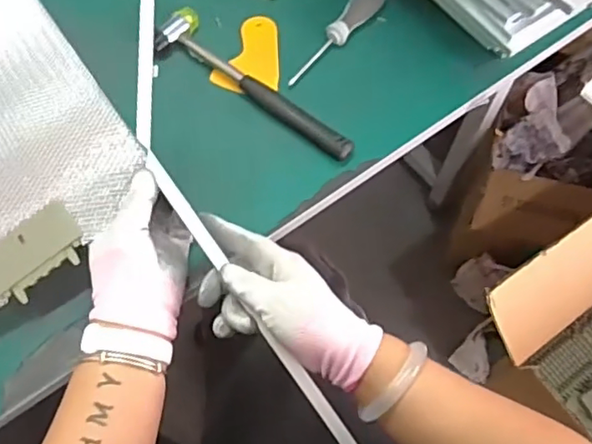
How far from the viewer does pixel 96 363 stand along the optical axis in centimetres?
41.4

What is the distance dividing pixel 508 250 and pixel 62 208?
3.117ft

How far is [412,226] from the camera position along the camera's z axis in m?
1.371

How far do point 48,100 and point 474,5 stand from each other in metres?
0.403

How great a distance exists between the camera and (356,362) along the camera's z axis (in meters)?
0.440

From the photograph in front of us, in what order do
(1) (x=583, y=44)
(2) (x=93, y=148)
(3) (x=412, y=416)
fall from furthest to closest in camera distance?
(1) (x=583, y=44) → (2) (x=93, y=148) → (3) (x=412, y=416)

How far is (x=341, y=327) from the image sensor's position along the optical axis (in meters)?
0.444

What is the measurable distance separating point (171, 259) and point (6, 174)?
16.0cm

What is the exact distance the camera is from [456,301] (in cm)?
131.8

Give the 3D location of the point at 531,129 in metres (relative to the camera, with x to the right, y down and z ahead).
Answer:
(0.444, -0.169, 1.161)

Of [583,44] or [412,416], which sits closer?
[412,416]

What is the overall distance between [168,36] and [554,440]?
0.515 m

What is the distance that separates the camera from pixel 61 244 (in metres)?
0.476

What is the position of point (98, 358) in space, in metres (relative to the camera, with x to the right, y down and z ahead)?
(-0.144, 0.100, 0.415)

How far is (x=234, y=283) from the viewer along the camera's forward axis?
0.463 meters

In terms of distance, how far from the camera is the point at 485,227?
3.902 feet

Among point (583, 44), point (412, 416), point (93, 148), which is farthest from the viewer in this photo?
point (583, 44)

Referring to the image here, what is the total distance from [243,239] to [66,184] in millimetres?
158

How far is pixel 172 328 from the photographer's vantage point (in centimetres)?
45.3

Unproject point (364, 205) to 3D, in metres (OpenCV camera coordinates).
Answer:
(0.157, -0.032, 1.403)

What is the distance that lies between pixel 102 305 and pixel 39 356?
0.106 metres
